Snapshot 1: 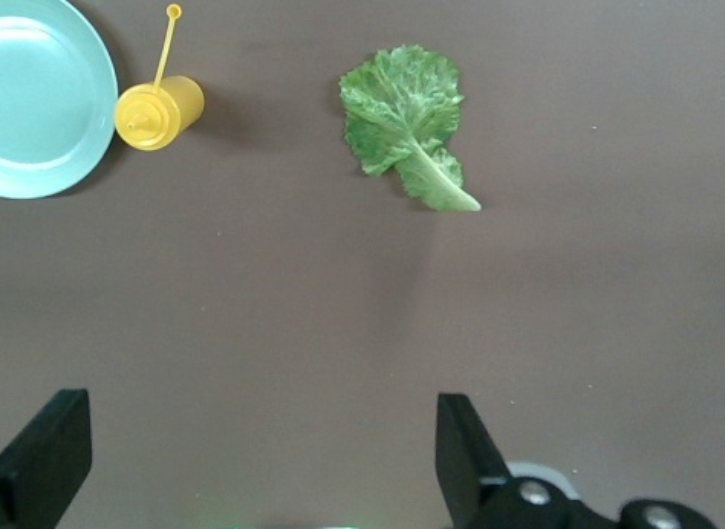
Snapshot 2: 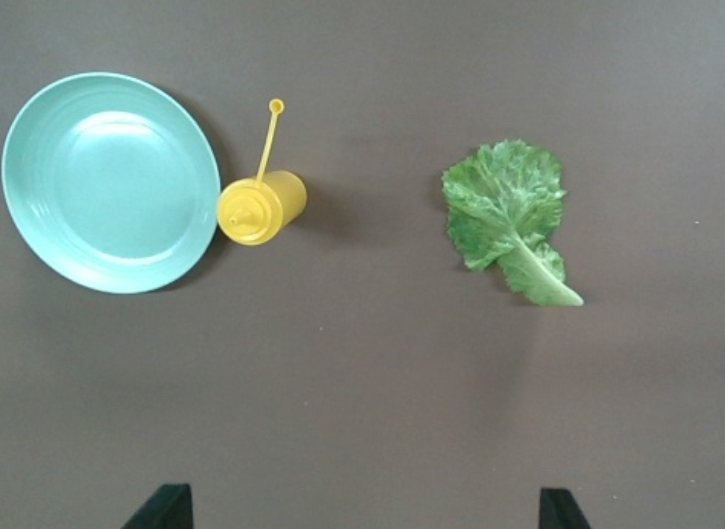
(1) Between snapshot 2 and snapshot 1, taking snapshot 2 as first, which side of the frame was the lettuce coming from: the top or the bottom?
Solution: the bottom
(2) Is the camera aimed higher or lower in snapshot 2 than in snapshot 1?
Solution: higher
